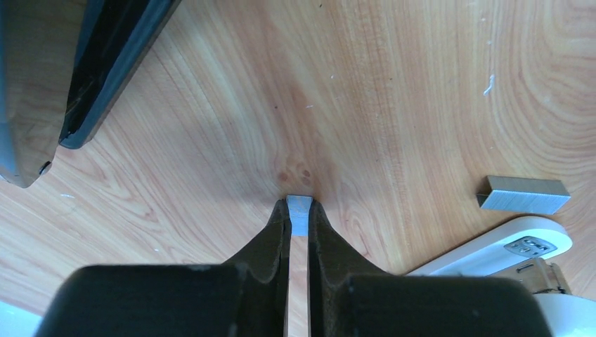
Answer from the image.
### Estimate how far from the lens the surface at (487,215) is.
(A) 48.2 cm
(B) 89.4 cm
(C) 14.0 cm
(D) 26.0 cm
(C)

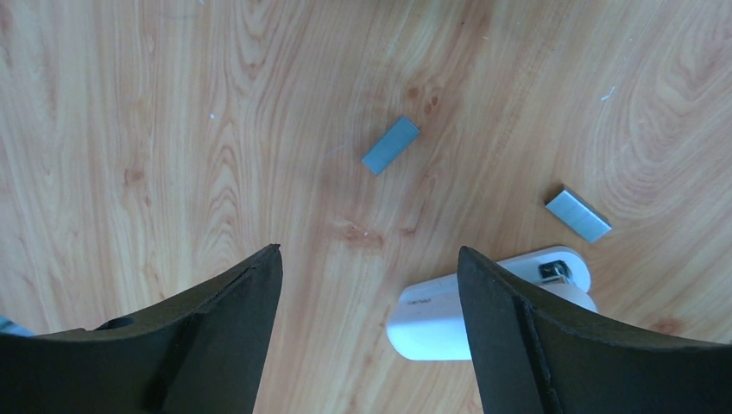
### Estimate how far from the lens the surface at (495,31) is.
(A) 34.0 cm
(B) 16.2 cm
(B)

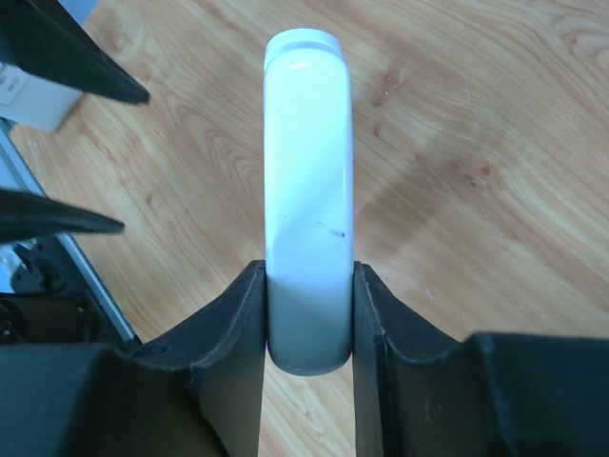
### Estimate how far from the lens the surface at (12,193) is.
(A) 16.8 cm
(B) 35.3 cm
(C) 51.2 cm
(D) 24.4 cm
(A)

